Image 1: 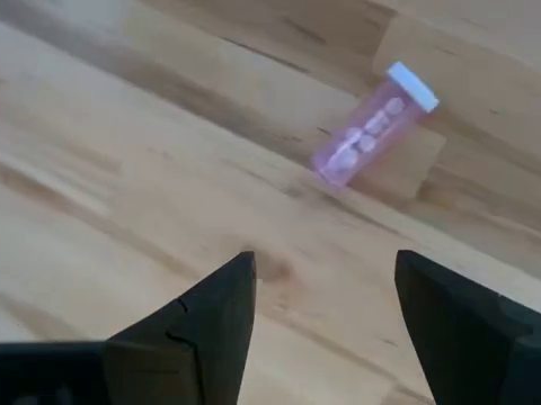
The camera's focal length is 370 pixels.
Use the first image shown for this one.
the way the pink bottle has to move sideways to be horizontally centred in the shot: left.
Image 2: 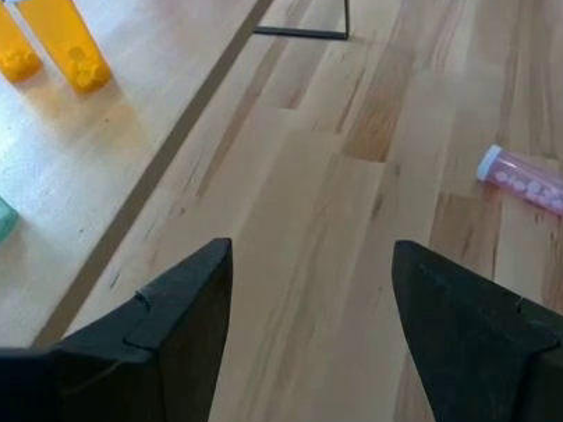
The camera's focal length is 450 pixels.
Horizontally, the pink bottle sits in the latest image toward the right.
